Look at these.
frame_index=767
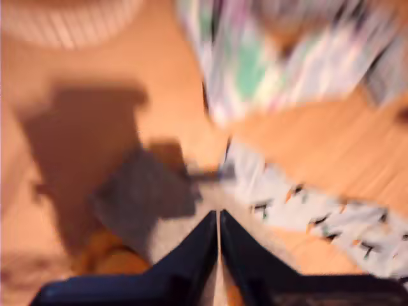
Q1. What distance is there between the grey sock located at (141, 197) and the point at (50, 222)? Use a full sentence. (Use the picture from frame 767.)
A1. From the grey sock located at (141, 197) to the point at (50, 222) it is 85 mm.

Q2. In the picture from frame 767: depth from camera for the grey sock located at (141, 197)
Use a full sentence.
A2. The grey sock located at (141, 197) sits 255 mm from the camera.

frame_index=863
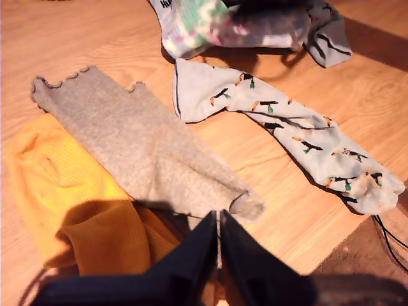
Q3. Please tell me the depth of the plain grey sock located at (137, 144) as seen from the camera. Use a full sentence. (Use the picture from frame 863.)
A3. The plain grey sock located at (137, 144) has a depth from the camera of 260 mm.

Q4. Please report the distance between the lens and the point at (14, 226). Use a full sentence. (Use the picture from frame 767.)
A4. The point at (14, 226) appears at a camera distance of 252 mm.

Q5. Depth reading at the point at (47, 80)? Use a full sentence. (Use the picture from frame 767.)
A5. Relative to the camera, the point at (47, 80) sits at a depth of 273 mm.

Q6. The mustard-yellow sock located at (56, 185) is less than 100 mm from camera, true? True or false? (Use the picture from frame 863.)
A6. false

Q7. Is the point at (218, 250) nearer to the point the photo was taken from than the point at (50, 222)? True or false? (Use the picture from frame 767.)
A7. true

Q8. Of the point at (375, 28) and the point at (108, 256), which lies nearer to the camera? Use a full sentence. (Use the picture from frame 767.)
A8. Weighing the point at (375, 28) against the point at (108, 256) for camera distance, the nearer is the point at (108, 256).

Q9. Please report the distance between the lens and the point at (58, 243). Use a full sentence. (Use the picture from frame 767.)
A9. The picture puts the point at (58, 243) at a depth of 257 mm.

